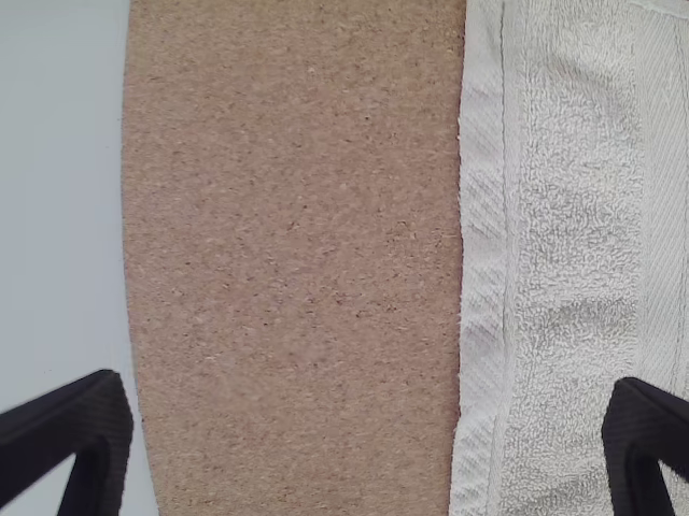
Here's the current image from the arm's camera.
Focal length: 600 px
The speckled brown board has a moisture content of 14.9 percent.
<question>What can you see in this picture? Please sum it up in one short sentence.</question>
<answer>A speckled brown board, a whitish towel, a pale smooth surface and two dark gripper fingers are in view.</answer>
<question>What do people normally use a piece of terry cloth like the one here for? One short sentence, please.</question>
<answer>It is normally used for drying or wiping things.</answer>
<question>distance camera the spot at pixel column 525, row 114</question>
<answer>17.8 cm</answer>
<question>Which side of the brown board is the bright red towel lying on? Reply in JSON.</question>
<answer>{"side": "right", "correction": "the towel is whitish, not bright red"}</answer>
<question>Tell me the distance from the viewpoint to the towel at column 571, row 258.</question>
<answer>18.2 cm</answer>
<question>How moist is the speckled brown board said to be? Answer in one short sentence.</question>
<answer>Its moisture content is 14.9 percent.</answer>
